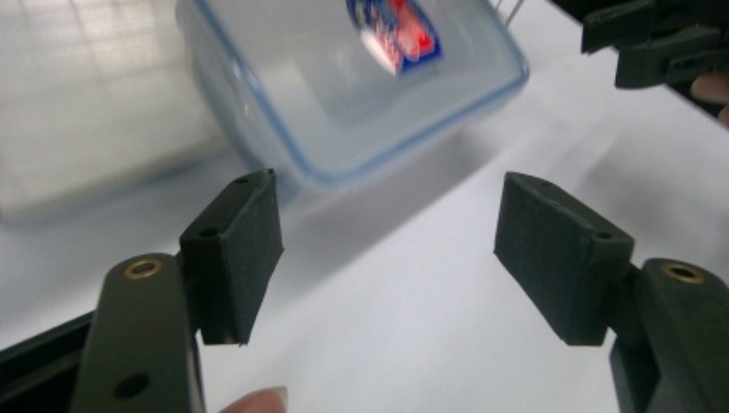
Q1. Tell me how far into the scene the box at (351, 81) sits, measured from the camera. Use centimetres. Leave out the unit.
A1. 17.4

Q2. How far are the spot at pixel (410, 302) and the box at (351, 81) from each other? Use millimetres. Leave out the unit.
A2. 120

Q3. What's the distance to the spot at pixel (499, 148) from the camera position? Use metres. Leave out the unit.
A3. 0.308

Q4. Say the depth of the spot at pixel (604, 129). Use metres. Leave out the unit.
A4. 0.381

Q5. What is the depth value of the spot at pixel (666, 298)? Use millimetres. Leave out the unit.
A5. 63

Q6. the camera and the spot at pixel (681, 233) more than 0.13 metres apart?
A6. Yep

